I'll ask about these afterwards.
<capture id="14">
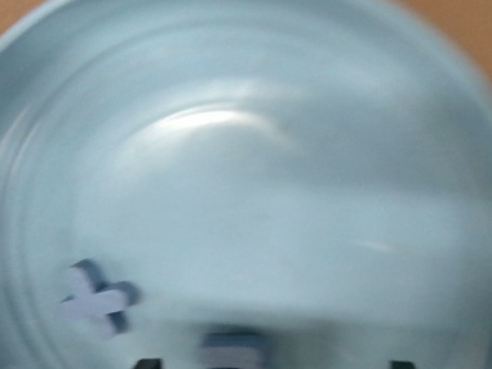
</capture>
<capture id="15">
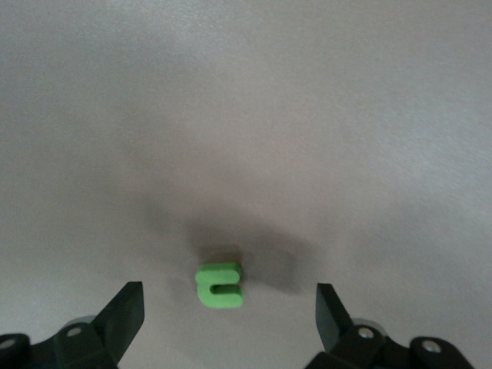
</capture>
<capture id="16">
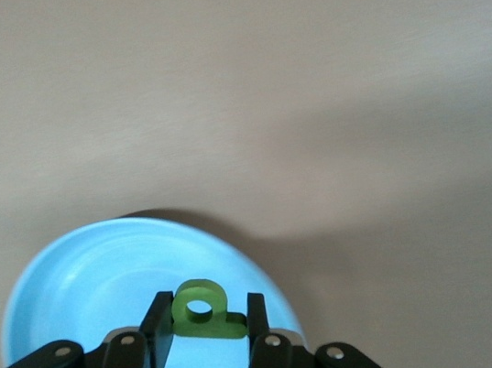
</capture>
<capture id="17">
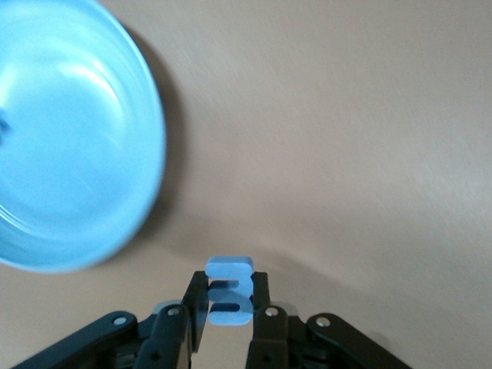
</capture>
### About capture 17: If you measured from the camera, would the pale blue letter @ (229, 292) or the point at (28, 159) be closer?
the pale blue letter @ (229, 292)

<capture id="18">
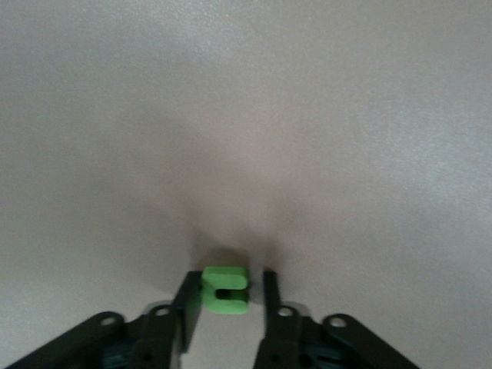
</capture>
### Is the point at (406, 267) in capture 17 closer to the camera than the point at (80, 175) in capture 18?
no

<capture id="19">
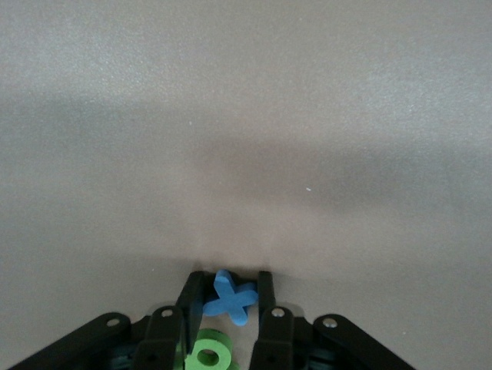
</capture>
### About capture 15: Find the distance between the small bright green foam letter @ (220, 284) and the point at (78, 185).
9.5 centimeters

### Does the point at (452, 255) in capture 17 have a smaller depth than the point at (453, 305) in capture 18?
no

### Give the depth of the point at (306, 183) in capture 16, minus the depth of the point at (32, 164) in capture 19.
7.4 centimeters

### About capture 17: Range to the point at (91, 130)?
21.8 centimeters

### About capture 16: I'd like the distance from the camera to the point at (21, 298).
22.3 centimeters

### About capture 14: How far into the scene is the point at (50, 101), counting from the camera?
17.0 centimeters

